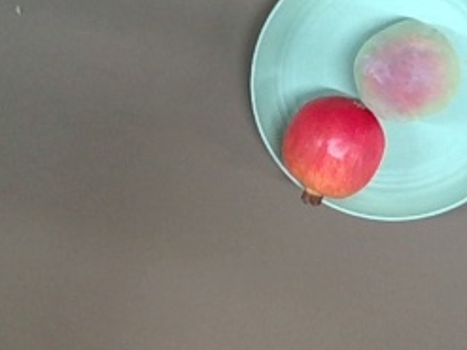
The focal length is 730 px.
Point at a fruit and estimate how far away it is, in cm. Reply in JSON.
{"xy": [333, 142], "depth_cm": 54.4}
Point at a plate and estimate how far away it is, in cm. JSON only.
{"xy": [447, 156], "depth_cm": 60.4}
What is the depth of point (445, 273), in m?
0.641
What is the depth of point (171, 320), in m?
0.680
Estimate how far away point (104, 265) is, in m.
0.671
